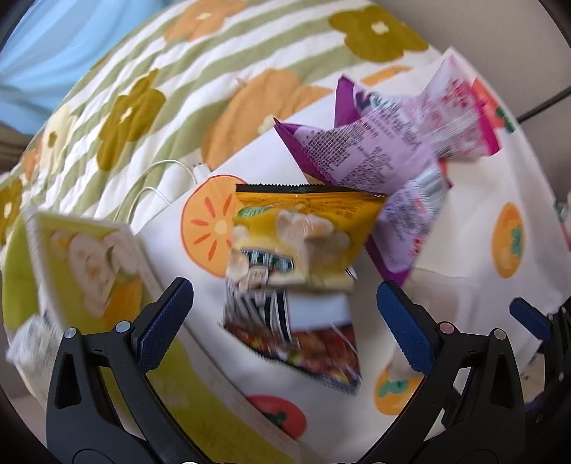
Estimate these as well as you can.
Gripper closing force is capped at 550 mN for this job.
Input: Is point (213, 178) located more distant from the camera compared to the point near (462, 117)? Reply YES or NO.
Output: YES
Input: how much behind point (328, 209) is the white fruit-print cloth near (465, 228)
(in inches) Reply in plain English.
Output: Roughly 2.3 inches farther from the camera.
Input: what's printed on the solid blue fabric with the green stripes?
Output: It's cream, not blue, with flowers printed on it.
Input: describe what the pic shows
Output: Dark gripper fingers reach toward a shiny orange-brown wrapped item on a white fruit-print cloth, with a crumpled purple-pink wrapper beside it and a striped floral fabric behind.
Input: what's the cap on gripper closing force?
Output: The closing force is capped at 550 mN.
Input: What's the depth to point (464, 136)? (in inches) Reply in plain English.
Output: 4.6 inches from the camera.
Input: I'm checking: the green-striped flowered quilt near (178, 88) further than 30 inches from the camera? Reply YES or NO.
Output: NO
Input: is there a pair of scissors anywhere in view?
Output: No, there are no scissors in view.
